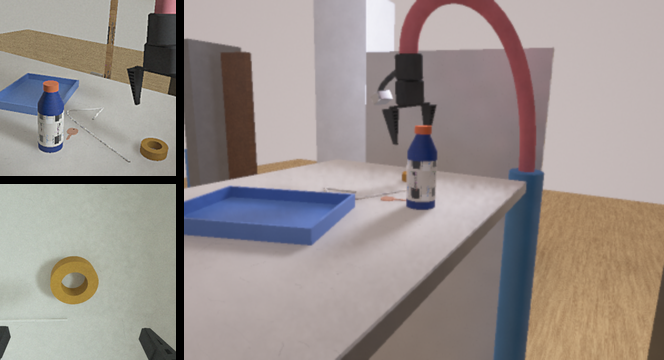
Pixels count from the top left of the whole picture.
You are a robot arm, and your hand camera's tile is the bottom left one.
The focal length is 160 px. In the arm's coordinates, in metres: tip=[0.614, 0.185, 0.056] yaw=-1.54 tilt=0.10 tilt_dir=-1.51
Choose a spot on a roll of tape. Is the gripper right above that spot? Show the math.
Roll of tape: pixel (78, 291)
Where the gripper would land: (65, 276)
Error right in the image ≈ 0.015 m
Error up in the image ≈ -0.016 m
Image right, in the arm's axes = (cos(yaw), sin(yaw)) = (cos(-1.54), sin(-1.54)) = (0.031, -1.000)
Image up, in the arm's axes = (-sin(yaw), cos(yaw)) = (1.000, 0.031)
Move = error right · image right + error up · image up = 0.015 · (0.031, -1.000) + (-0.016) · (1.000, 0.031) = (-0.016, -0.015) m
Target = tip + move = (0.614, 0.185) + (-0.016, -0.015) = (0.598, 0.170) m
Length of the move = √((-0.016)² + (-0.015)²) = 0.022 m
Lined up (within 0.02 m)? 0.022 ≥ 0.02, so no
